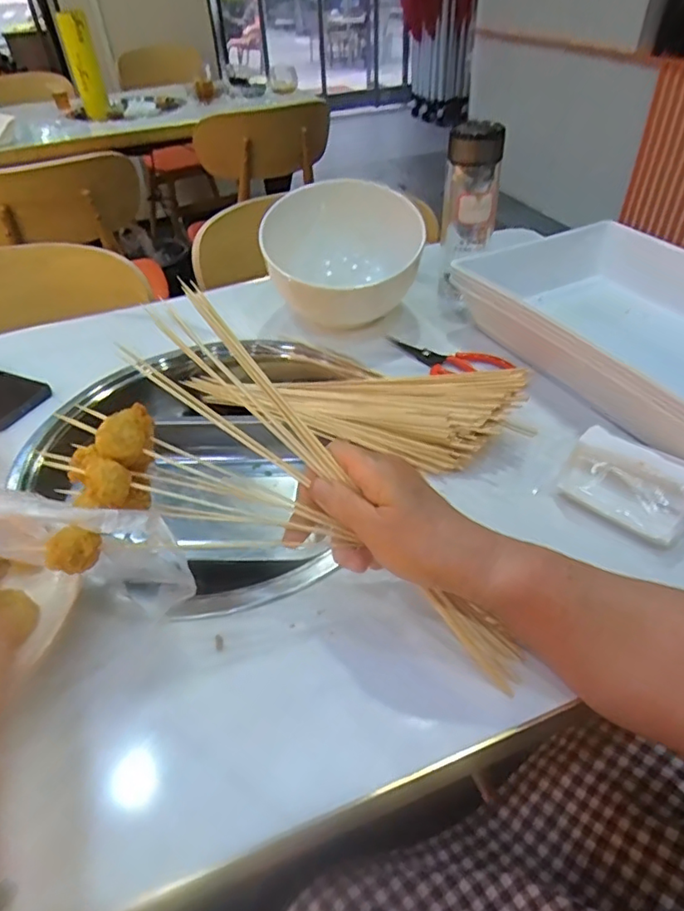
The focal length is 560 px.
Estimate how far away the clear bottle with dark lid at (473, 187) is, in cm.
69.2
